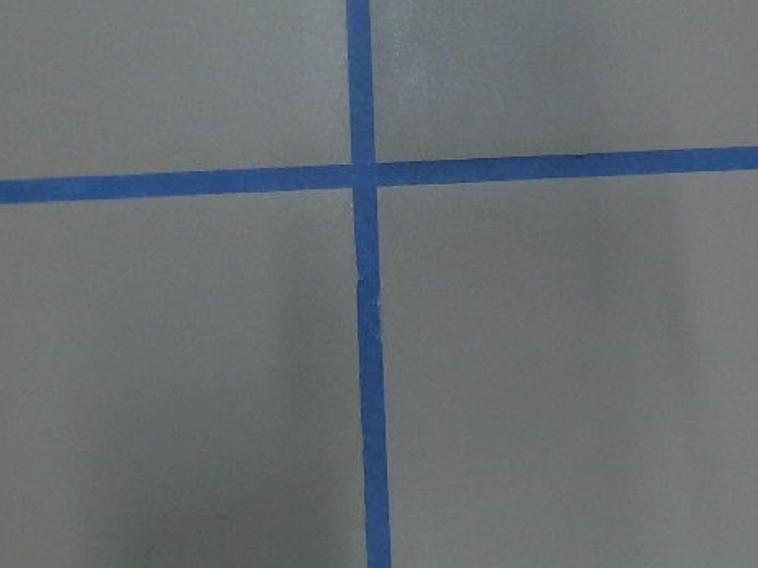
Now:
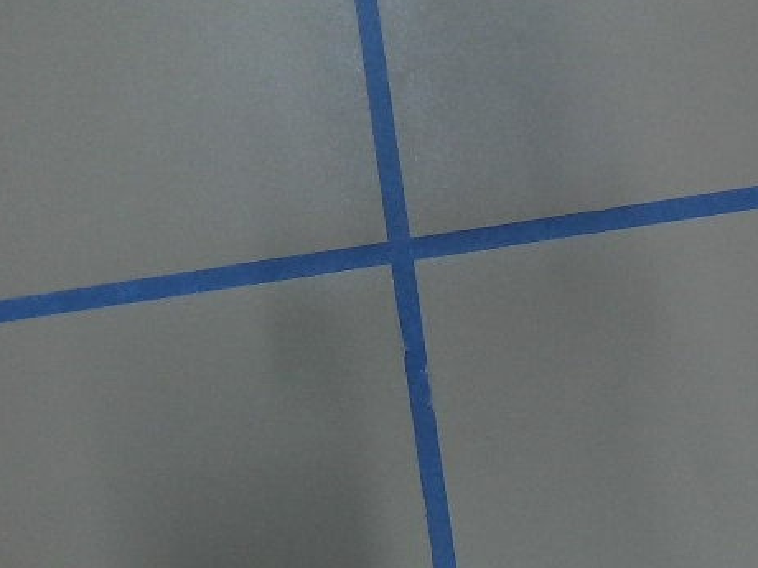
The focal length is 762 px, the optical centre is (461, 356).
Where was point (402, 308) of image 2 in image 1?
[360, 235]
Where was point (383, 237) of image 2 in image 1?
[346, 159]
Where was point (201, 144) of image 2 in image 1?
[165, 41]
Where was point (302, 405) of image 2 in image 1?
[244, 326]
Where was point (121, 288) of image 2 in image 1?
[64, 184]
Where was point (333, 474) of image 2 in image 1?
[269, 402]
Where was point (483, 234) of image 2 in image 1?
[453, 167]
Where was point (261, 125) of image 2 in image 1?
[230, 28]
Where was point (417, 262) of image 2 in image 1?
[380, 189]
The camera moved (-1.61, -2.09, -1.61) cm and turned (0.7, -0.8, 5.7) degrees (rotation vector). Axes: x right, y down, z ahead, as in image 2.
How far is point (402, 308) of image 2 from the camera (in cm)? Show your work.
Match in image 1: (360, 235)
Lens distortion: small
With the camera's turn undone = (360, 235) rotated by (-0.7, 0.8, -5.7) degrees = (360, 255)
Shift in y = 255 - 308 = -53 px
Pixels from centre = 255 - 356 = -101 px
Depth = (focal length * move down - pixels from centre * move ahead) / shift = (762 * (-2.09) - (-101) * (-1.61)) / (-53) = (-1592.58 - 162.61) / (-53) = -1755.19 / (-53) = 33.1 cm
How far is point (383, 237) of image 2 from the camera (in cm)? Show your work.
Match in image 1: (346, 159)
Lens distortion: small
With the camera's turn undone = (346, 159) rotated by (-0.7, 0.8, -5.7) degrees = (339, 181)
Shift in y = 181 - 237 = -56 px
Pixels from centre = 181 - 356 = -175 px
Depth = (focal length * move down - pixels from centre * move ahead) / shift = (762 * (-2.09) - (-175) * (-1.61)) / (-56) = (-1592.58 - 281.75) / (-56) = -1874.33 / (-56) = 33.5 cm
